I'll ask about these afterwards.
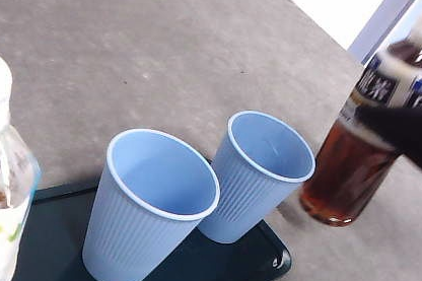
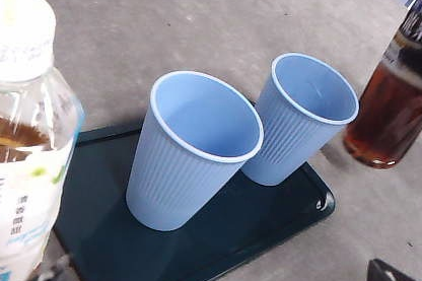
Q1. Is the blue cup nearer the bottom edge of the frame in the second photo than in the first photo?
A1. no

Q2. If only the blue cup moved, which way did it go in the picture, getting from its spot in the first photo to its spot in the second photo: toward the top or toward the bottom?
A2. toward the top

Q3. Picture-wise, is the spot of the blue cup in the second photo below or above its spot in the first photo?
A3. above

